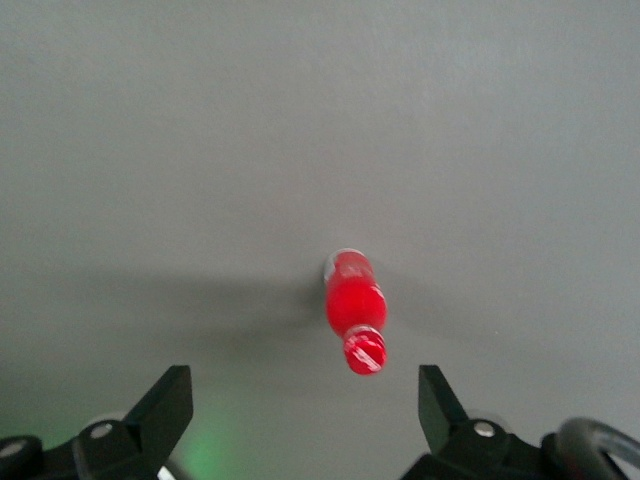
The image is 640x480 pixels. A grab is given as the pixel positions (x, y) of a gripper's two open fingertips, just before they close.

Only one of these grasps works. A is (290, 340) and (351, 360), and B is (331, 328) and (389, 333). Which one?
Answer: B

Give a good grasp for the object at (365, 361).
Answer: [[328, 344], [393, 327]]

